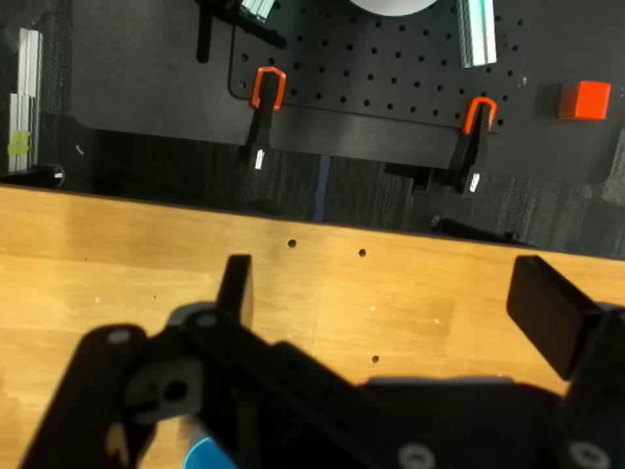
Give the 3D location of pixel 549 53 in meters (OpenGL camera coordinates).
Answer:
(0.259, 0.199, -0.531)

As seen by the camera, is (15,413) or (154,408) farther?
(15,413)

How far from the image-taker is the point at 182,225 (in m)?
0.504

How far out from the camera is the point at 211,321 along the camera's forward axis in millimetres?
113

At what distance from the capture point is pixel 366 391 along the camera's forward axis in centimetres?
9.2

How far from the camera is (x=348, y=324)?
0.555 meters

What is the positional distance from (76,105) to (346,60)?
0.272 meters

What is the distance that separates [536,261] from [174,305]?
430mm

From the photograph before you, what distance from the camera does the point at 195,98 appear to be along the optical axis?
0.480m

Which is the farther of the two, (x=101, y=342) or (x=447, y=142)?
(x=447, y=142)

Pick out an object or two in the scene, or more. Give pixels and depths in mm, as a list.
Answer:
- red-orange cube (586, 100): 531 mm
- black perforated plate (359, 77): 499 mm

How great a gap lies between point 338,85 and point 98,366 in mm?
447

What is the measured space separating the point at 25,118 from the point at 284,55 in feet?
2.610

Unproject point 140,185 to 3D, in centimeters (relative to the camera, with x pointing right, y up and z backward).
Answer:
(-41.1, 11.6, -113.0)

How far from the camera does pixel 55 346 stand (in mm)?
499

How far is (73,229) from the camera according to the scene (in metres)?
0.483

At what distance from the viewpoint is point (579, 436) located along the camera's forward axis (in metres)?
0.074

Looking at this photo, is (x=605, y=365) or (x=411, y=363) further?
(x=411, y=363)
